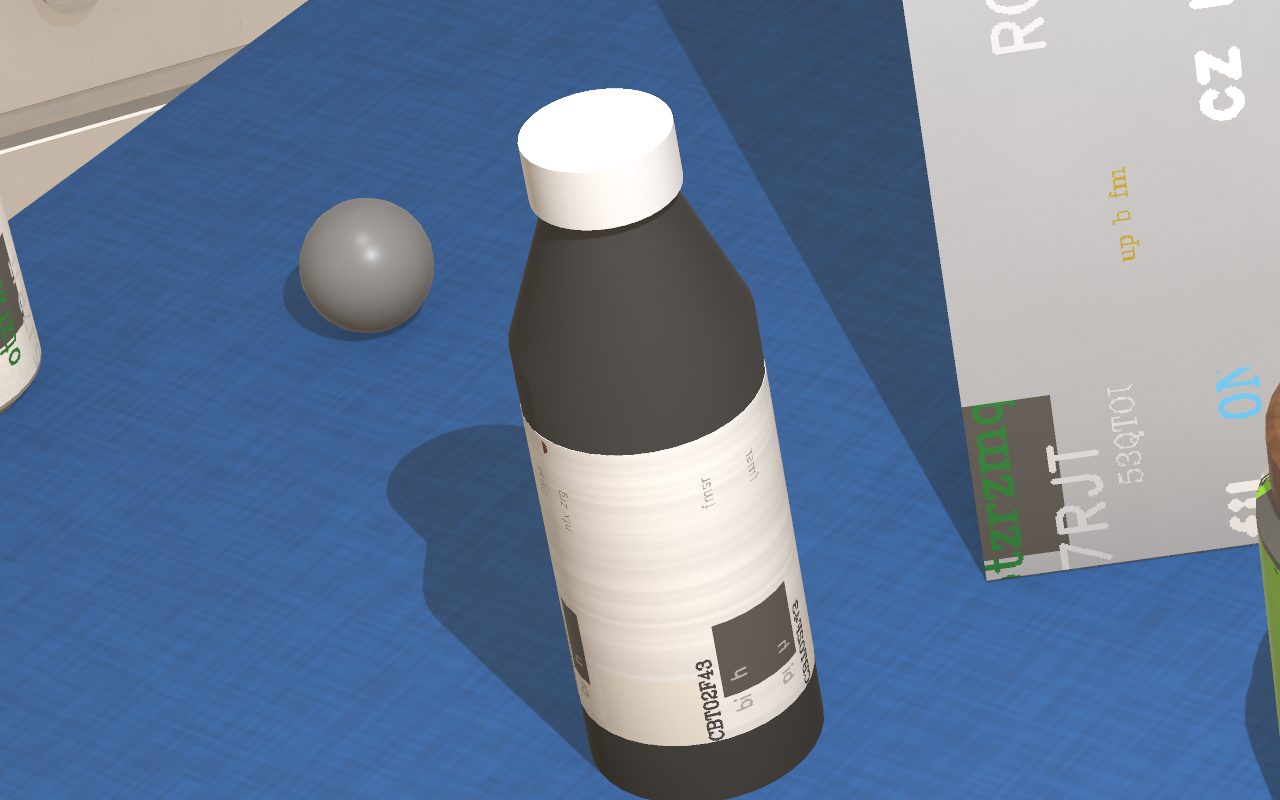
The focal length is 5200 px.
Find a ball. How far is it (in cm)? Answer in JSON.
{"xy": [366, 265], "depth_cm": 119.4}
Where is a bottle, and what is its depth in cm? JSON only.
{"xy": [657, 464], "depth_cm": 100.4}
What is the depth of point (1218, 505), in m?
1.09
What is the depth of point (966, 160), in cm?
103.8
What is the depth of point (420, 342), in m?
1.21
